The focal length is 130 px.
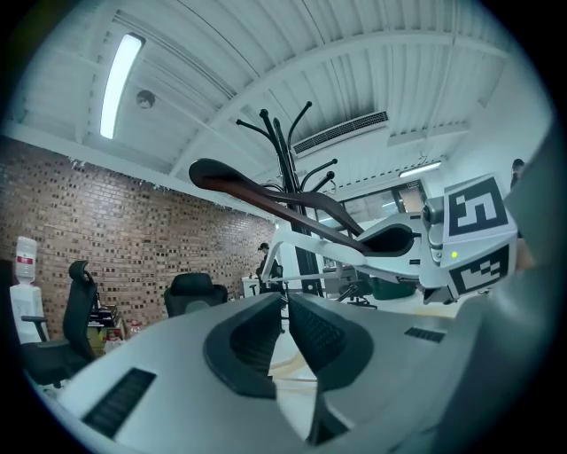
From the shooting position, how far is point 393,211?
426.8 centimetres

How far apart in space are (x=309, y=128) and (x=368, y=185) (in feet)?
11.46

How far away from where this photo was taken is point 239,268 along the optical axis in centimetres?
358.9

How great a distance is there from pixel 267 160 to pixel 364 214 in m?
4.23

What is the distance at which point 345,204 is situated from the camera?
17.399 feet

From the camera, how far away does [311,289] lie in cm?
35.3

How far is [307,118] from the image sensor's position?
187.5 centimetres

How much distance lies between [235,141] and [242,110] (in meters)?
0.64

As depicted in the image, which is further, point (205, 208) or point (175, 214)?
point (205, 208)

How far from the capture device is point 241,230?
404.2 centimetres

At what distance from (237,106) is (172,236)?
2475 mm

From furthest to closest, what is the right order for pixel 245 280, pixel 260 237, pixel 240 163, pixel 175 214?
pixel 260 237, pixel 245 280, pixel 240 163, pixel 175 214

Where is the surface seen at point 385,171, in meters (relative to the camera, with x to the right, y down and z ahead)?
(3.454, -1.708, 3.810)

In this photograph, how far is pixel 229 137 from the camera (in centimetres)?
202.5

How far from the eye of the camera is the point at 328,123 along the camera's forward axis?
6.579 ft

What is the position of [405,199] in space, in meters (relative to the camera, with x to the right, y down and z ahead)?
(4.586, -0.846, 4.067)

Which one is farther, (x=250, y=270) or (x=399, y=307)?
(x=250, y=270)

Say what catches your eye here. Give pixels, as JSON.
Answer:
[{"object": "stand", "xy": [282, 151]}, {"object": "hanger", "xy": [266, 199]}]
